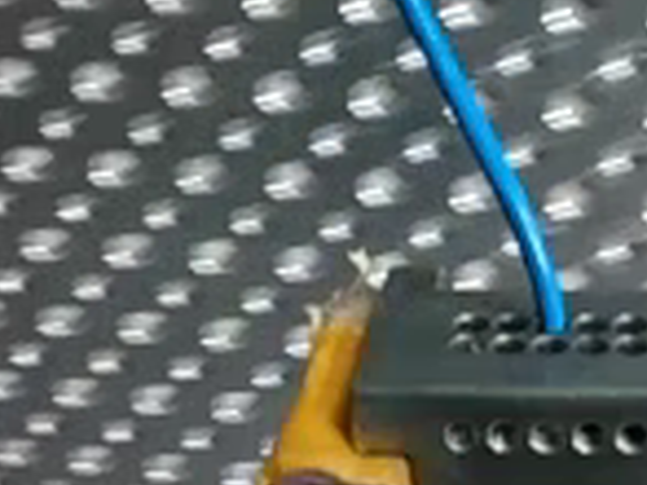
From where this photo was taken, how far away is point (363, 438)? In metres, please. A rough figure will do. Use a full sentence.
Point (363, 438) appears at a camera distance of 0.12 m.
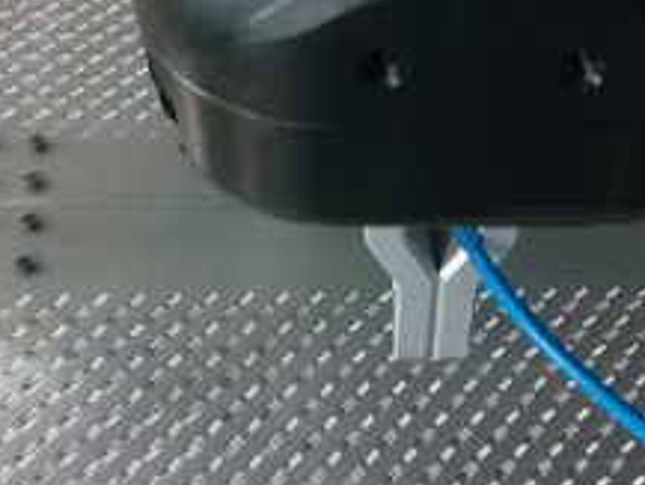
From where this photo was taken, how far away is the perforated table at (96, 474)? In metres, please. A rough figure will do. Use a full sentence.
The perforated table at (96, 474) appears at a camera distance of 0.44 m.
